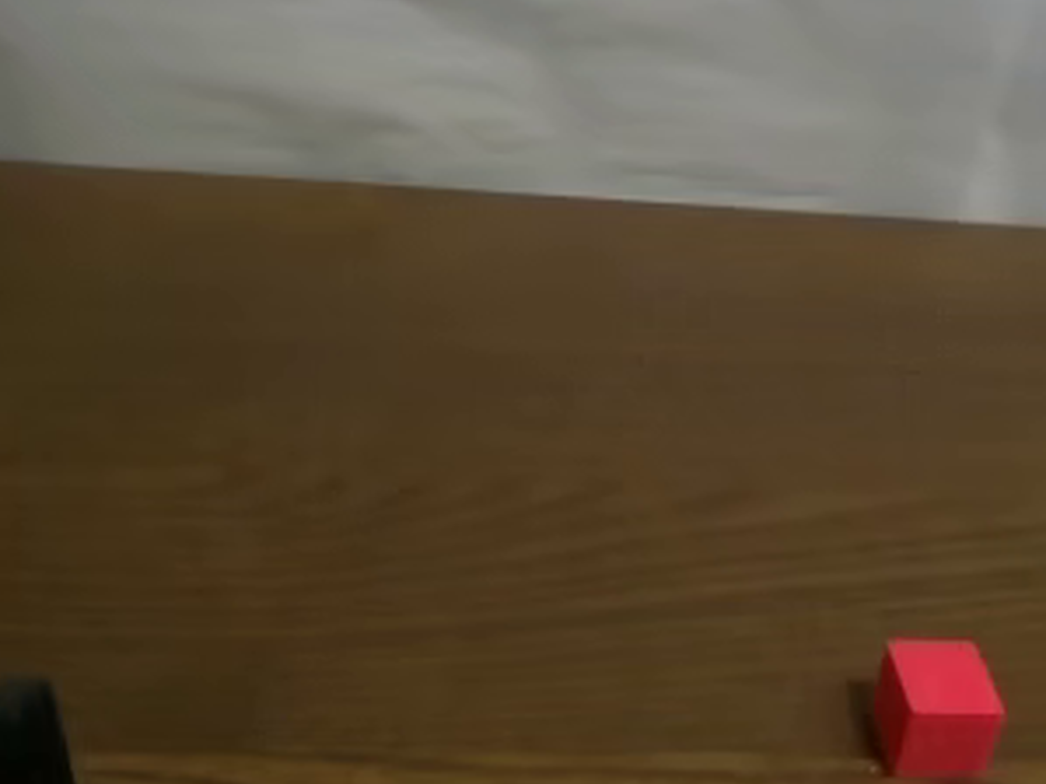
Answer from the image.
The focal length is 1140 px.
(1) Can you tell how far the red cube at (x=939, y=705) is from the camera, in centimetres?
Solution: Approx. 30.5 cm.
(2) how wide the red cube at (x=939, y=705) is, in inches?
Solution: Approx. 1.3 in.
